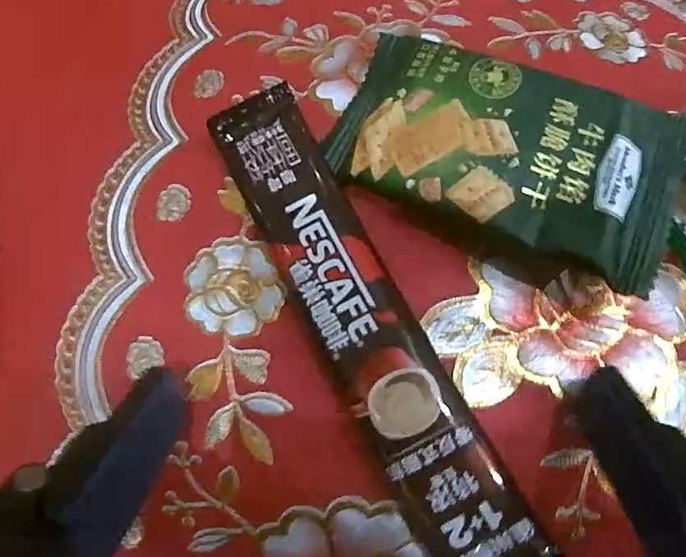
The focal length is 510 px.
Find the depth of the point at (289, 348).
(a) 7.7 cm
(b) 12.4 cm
b
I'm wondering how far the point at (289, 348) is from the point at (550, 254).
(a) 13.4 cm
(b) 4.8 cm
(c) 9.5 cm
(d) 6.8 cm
d
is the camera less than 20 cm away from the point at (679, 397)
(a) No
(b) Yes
b
